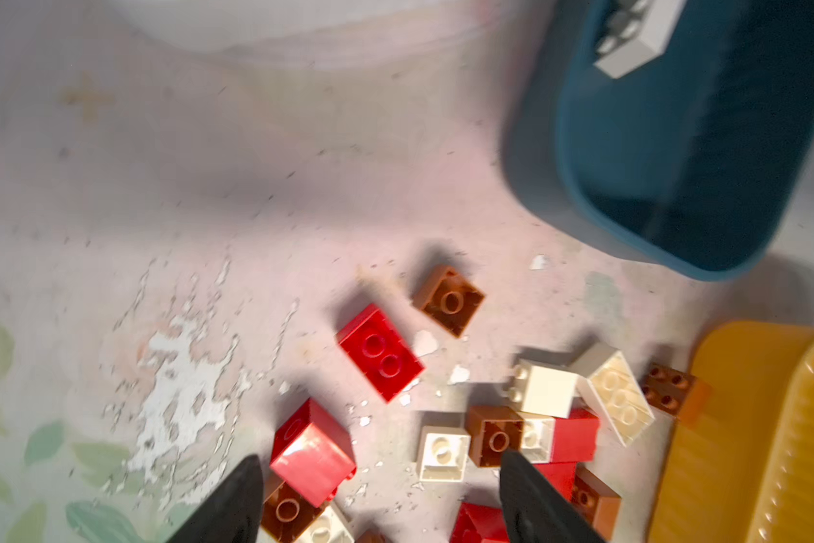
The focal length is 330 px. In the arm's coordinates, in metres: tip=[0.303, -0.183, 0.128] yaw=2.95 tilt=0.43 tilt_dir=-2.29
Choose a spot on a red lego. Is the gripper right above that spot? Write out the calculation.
Red lego: at (375, 346)
Spot straight below the gripper: (336, 341)
Gap right in the image ≈ 0.022 m
Gap up in the image ≈ 0.001 m
Image right, in the arm's axes = (cos(yaw), sin(yaw)) = (cos(2.95), sin(2.95)) = (-0.982, 0.190)
Image up, in the arm's axes = (-sin(yaw), cos(yaw)) = (-0.190, -0.982)
Move = gap right · image right + gap up · image up = 0.022 · (-0.982, 0.190) + 0.001 · (-0.190, -0.982) = (-0.022, 0.003) m
New position = tip + move = (0.303, -0.183) + (-0.022, 0.003) = (0.281, -0.180) m
Distance to move = √((-0.022)² + 0.003²) = 0.022 m
Lined up (within 0.02 m)? 0.022 ≥ 0.02, so no
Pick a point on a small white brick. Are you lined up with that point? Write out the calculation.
Small white brick: at (543, 388)
Spot straight below the gripper: (336, 341)
Gap right in the image ≈ 0.145 m
Gap up in the image ≈ -0.038 m
Image right, in the arm's axes = (cos(yaw), sin(yaw)) = (cos(2.95), sin(2.95)) = (-0.982, 0.190)
Image up, in the arm's axes = (-sin(yaw), cos(yaw)) = (-0.190, -0.982)
Move = gap right · image right + gap up · image up = 0.145 · (-0.982, 0.190) + (-0.038) · (-0.190, -0.982) = (-0.135, 0.065) m
New position = tip + move = (0.303, -0.183) + (-0.135, 0.065) = (0.168, -0.118) m
Distance to move = √((-0.135)² + 0.065²) = 0.150 m
Lined up (within 0.02 m)? 0.150 ≥ 0.02, so no
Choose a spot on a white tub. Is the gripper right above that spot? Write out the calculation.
White tub: at (200, 7)
Spot straight below the gripper: (336, 341)
Gap right in the image ≈ -0.056 m
Gap up in the image ≈ 0.148 m
Image right, in the arm's axes = (cos(yaw), sin(yaw)) = (cos(2.95), sin(2.95)) = (-0.982, 0.190)
Image up, in the arm's axes = (-sin(yaw), cos(yaw)) = (-0.190, -0.982)
Move = gap right · image right + gap up · image up = -0.056 · (-0.982, 0.190) + 0.148 · (-0.190, -0.982) = (0.027, -0.156) m
New position = tip + move = (0.303, -0.183) + (0.027, -0.156) = (0.330, -0.339) m
Distance to move = √(0.027² + (-0.156)²) = 0.158 m
Lined up (within 0.02 m)? 0.158 ≥ 0.02, so no
